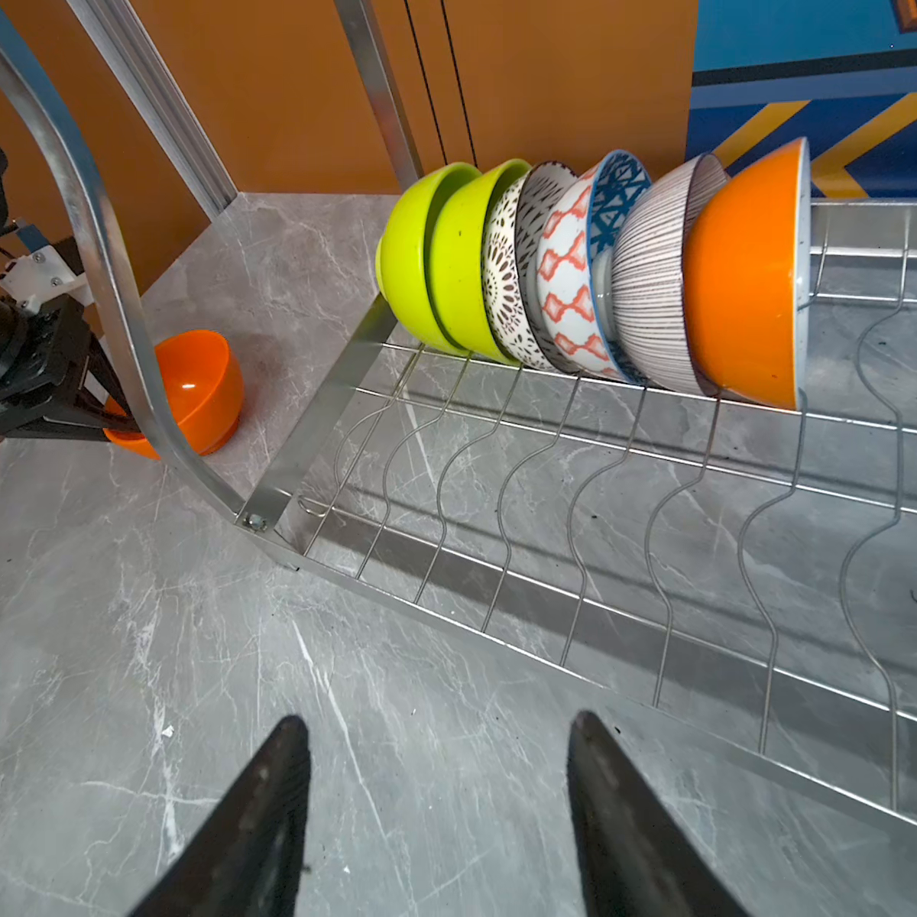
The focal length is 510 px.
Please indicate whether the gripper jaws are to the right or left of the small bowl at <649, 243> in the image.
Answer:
left
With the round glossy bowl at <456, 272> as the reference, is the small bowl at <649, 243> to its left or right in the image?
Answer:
right
